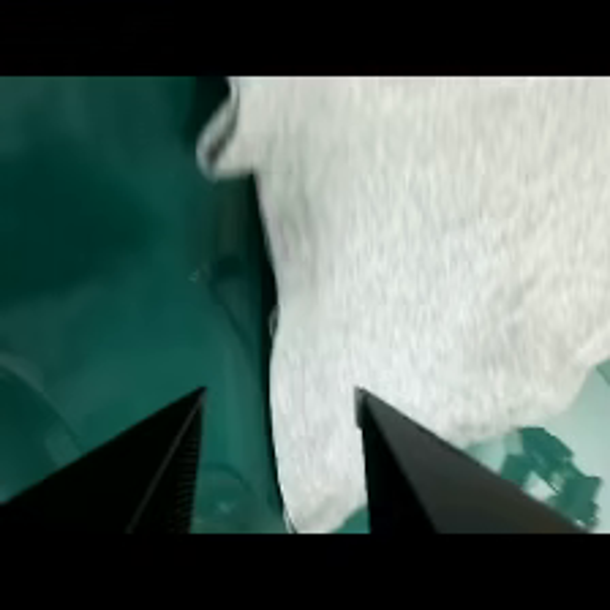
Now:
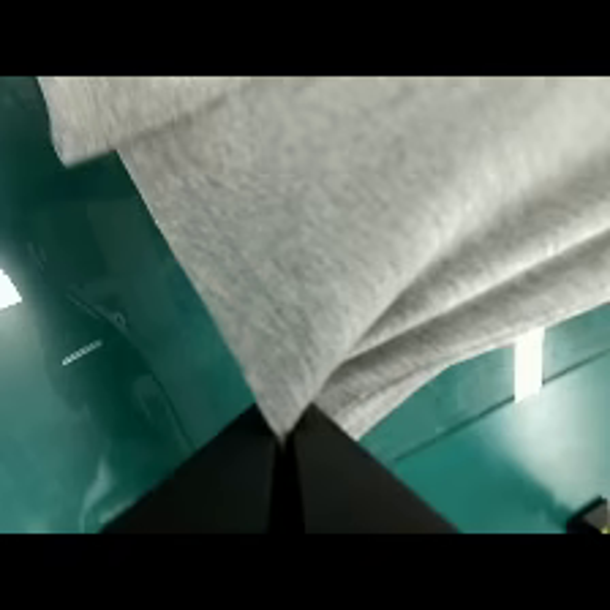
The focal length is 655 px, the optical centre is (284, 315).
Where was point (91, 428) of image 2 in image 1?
out of view
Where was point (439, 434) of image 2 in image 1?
out of view
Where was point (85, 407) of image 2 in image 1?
out of view
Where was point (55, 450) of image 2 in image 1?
out of view
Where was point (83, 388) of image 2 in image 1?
out of view
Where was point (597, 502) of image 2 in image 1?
out of view
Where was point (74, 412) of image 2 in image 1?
out of view
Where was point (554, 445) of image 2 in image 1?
out of view
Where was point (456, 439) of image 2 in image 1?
out of view
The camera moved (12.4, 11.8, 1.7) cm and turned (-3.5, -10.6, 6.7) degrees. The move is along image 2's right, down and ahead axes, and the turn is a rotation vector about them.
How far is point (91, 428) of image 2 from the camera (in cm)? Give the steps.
In image 1: out of view, so can't triangulate
Estimated depth: about 30.5 cm
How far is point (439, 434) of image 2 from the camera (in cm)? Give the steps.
In image 1: out of view, so can't triangulate
Estimated depth: about 40.2 cm
